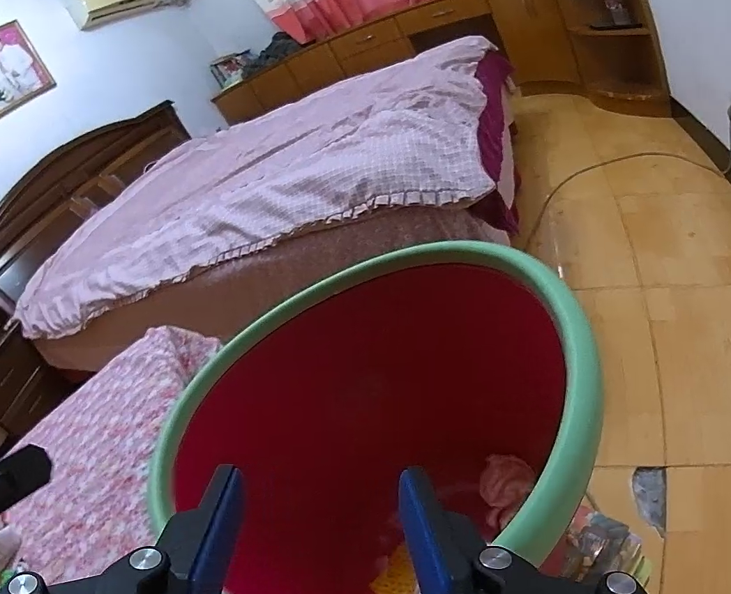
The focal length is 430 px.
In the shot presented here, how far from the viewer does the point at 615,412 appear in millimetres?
719

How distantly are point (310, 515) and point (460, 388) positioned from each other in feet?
0.518

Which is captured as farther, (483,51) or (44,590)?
(483,51)

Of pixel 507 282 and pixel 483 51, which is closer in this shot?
pixel 507 282

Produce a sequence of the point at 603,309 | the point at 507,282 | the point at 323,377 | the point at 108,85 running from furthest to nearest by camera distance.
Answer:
the point at 108,85, the point at 603,309, the point at 323,377, the point at 507,282

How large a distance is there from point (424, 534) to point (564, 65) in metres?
2.782

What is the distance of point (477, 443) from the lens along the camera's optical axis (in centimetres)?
35.5

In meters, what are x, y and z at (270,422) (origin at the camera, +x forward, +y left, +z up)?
(0.298, 0.068, -0.091)

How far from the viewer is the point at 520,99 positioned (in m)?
2.454

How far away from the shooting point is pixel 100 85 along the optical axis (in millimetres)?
2304

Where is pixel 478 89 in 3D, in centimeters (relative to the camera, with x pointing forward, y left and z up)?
(103.9, -30.7, 56.3)

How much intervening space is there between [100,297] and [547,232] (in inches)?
54.11

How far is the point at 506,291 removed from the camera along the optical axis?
0.765 ft

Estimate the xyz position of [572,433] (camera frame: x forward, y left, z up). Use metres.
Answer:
(0.134, -0.074, -0.045)

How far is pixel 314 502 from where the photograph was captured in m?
0.322

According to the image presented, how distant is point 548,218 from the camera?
1.328m

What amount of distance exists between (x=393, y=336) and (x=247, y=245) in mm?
576

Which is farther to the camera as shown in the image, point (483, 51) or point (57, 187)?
point (57, 187)

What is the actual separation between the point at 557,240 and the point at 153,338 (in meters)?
1.155

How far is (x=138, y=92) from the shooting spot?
101.79 inches

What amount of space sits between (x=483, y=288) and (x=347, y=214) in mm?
477

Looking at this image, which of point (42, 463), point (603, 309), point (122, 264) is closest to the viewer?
point (42, 463)

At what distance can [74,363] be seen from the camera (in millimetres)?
1450
